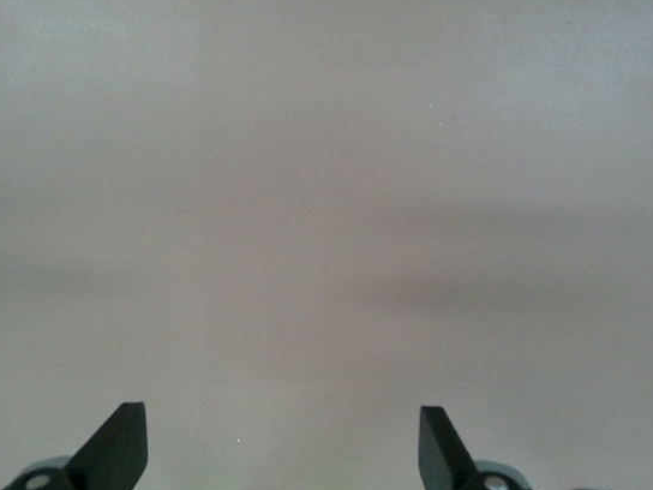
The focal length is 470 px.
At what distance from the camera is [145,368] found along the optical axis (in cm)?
58.4

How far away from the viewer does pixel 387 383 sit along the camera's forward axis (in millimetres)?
606

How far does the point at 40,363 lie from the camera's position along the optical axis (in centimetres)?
57.5

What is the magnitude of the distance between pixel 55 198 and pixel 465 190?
1.529 ft

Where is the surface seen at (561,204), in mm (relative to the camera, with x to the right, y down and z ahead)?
(275, -47, 547)

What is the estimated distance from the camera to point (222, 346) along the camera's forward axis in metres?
0.580

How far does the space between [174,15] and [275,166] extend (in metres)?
0.184

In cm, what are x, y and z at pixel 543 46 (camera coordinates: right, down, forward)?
(23.1, -21.2, 49.6)

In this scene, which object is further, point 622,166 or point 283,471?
point 283,471

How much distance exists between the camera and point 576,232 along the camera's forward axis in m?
0.558

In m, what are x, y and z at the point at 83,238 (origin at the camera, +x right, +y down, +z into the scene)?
(-0.282, -0.008, 0.531)

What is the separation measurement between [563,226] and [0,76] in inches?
25.50

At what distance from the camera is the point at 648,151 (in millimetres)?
535

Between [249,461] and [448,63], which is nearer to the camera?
[448,63]

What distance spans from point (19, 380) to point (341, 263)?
43.7 cm

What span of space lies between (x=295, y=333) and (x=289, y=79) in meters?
0.298

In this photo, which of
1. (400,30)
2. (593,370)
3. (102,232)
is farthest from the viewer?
(593,370)

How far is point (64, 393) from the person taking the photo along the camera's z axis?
58.8cm

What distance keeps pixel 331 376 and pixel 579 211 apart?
36.2 centimetres

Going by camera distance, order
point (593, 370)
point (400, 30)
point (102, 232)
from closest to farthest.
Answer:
point (400, 30) → point (102, 232) → point (593, 370)

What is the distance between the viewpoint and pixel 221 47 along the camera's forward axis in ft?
1.575

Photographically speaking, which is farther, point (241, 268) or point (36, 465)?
point (36, 465)

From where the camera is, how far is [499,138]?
52.2 centimetres
